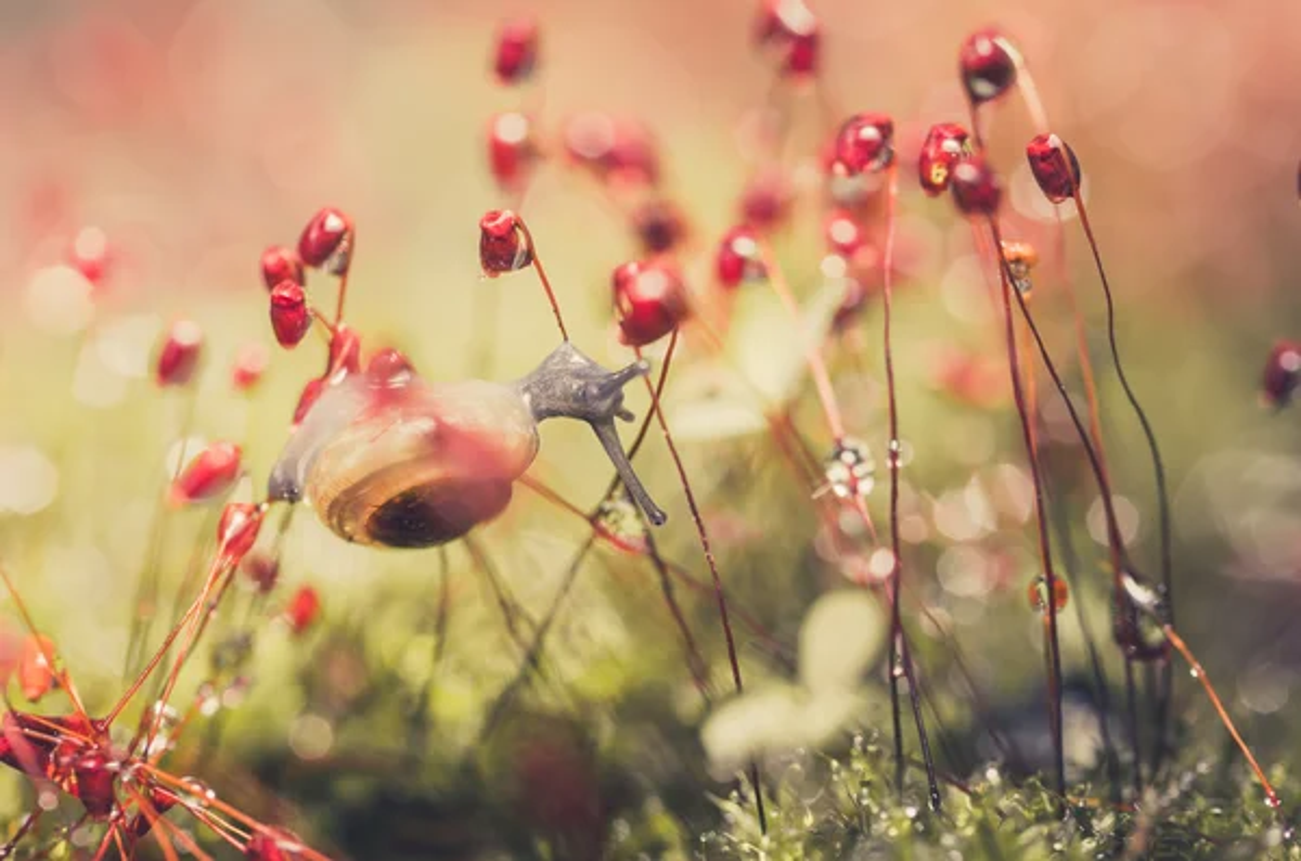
<question>what length is the thin red stalk at (896, 510)</question>
<answer>Approximately 19 millimeters</answer>
<question>How much distance separates the camera from the red moss capsule at (647, 300)?</question>
<answer>Approximately 43 millimeters</answer>
